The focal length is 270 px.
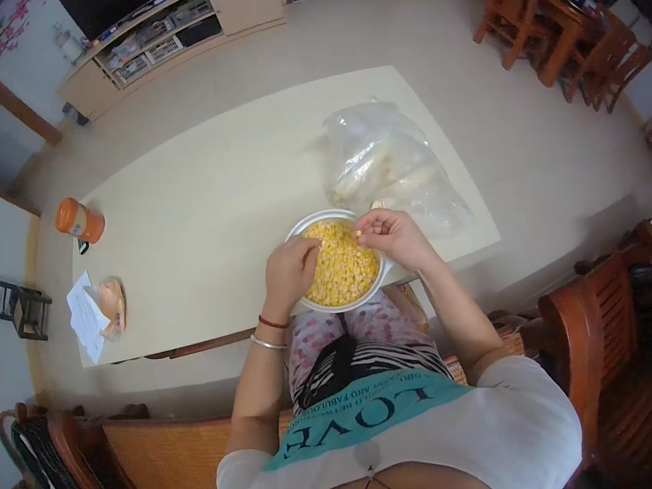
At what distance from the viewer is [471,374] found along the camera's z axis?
1.119ft

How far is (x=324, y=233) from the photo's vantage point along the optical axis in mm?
495

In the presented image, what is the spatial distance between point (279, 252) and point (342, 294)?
13.2cm

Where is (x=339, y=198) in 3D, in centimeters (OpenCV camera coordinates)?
(2.7, -9.3, 53.6)

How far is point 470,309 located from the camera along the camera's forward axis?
1.161 ft

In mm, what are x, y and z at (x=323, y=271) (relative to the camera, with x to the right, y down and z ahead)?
(-4, 47, 473)

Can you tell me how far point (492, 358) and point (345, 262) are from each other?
0.308 m

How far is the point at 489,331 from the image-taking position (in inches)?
13.66

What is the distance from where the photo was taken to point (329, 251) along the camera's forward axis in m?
0.489

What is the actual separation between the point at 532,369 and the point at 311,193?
52.4 centimetres

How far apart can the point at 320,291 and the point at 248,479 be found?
0.317 m

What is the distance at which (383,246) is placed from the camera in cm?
38.0

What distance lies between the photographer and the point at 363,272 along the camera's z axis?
1.582 feet

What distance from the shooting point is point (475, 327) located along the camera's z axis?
1.145 feet

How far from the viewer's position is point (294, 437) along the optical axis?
260mm

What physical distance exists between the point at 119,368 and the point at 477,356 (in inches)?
63.34

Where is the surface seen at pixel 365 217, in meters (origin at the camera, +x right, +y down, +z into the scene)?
(0.057, -0.040, 0.389)
